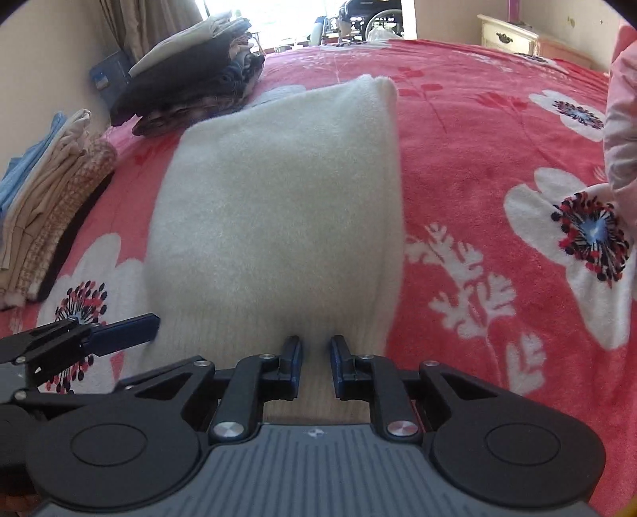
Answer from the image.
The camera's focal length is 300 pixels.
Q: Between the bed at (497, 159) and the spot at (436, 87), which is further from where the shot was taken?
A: spot at (436, 87)
